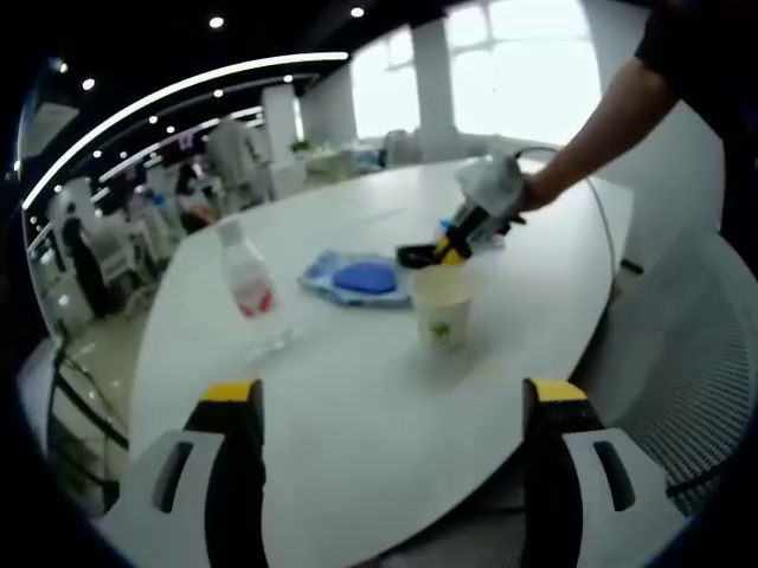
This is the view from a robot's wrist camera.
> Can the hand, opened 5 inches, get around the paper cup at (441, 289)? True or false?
true
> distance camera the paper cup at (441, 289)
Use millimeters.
283 millimeters
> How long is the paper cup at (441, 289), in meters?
0.097 meters
